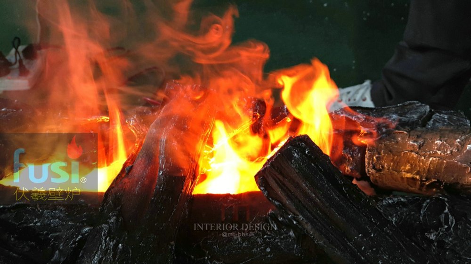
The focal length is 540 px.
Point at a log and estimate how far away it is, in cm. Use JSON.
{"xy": [333, 208], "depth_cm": 60.5}
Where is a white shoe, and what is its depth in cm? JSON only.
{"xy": [353, 97], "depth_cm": 113.2}
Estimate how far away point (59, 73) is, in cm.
122.0
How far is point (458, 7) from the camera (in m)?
0.928
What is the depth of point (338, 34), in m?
1.235
